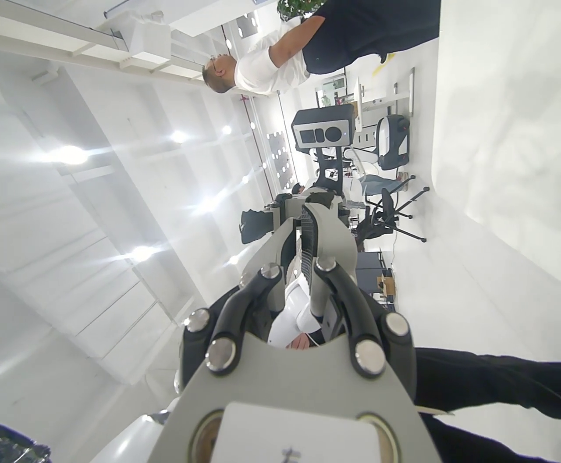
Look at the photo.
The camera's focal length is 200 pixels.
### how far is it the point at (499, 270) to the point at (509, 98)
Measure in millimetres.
~1574 mm

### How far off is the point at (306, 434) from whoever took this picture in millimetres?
~44 mm

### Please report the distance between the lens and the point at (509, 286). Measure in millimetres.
~1196 mm

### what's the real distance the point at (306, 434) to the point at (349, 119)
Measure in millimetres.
~211 mm

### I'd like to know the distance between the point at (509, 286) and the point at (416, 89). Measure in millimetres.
~2129 mm

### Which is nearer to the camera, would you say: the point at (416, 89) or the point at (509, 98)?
The point at (509, 98)

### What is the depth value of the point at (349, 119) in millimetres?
~190 mm

